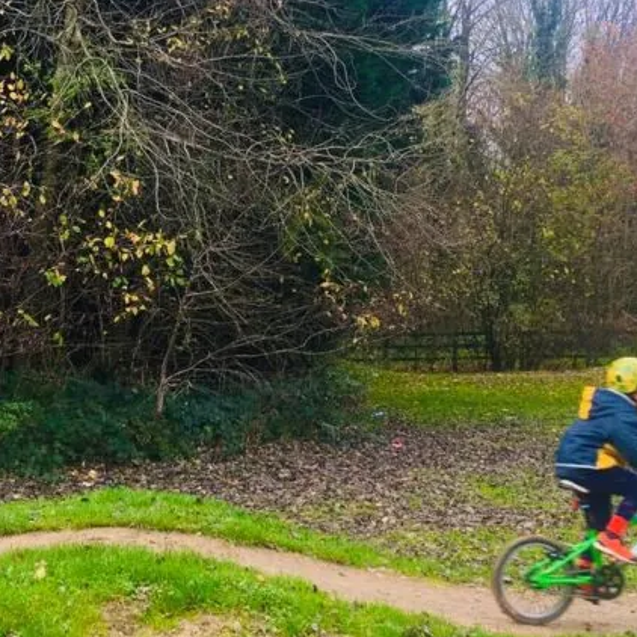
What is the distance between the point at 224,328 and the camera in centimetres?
1624

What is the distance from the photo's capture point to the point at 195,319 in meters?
15.3

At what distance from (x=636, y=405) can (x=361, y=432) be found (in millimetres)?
11024

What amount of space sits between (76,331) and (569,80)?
25.6 m

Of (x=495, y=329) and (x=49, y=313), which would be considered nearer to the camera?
(x=49, y=313)

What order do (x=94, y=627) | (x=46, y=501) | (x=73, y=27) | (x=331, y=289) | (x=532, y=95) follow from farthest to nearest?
1. (x=532, y=95)
2. (x=331, y=289)
3. (x=73, y=27)
4. (x=46, y=501)
5. (x=94, y=627)

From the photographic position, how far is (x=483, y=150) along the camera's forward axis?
3105 cm

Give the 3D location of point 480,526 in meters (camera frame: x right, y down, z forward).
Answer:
(1.83, 2.34, 11.71)

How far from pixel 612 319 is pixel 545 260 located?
4.02 metres

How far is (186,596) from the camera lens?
7.07m

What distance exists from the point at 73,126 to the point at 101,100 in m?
0.52

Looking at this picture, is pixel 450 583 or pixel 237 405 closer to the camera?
pixel 450 583

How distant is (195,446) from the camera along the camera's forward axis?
1507 centimetres

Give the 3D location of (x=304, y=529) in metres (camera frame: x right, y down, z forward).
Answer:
(-0.15, 2.11, 10.34)

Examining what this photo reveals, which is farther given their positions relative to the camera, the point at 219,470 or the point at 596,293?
the point at 596,293

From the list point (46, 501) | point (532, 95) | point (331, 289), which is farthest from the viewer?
point (532, 95)

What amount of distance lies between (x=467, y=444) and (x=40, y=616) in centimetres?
1210

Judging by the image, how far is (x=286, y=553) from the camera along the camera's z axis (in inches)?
348

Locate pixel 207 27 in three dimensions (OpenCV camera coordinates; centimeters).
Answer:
(-153, -399, 1393)

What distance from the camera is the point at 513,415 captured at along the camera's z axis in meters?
21.8

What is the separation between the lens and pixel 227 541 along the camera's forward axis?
28.7ft

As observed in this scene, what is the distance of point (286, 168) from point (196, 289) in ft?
7.32

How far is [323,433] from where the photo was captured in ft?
57.0
